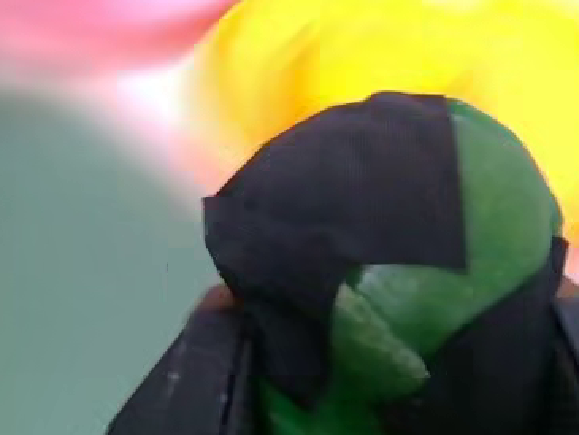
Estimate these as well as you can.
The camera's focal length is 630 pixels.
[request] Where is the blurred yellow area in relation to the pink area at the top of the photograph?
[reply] To the right of it
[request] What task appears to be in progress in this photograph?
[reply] The gripper appears to be holding an object close to the camera, although the wider purpose is not clear.
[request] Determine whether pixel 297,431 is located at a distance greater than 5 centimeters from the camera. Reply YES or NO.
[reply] YES
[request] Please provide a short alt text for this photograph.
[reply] A close-up shows a green object partly covered with black material, in front of a blurred yellow, pink and grey-green background.
